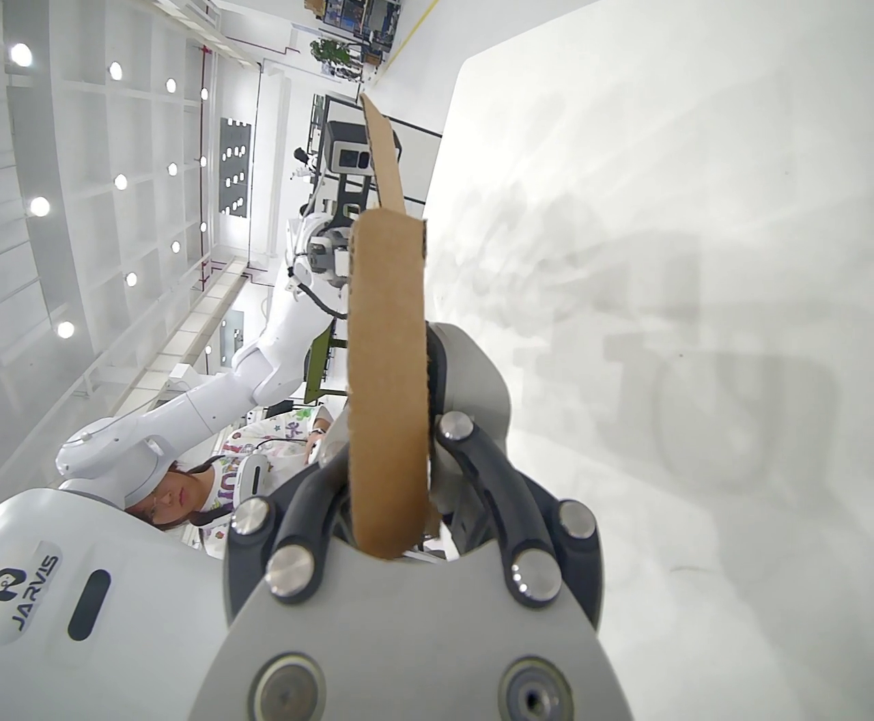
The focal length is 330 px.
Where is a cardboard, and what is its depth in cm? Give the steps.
Position in the image: (392, 511)
Edge pixels: (348, 328), (425, 325)
Size in the image = √((425 - 348)² + (328 - 325)²) = 77 px
Real size ≈ 1.9 cm
Distance from the camera = focal length × real size / size in the image = 330 × 1.9 / 77 = 8.1 cm
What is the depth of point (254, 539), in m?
0.063
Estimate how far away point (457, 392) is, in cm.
9.5
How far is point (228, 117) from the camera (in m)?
5.611
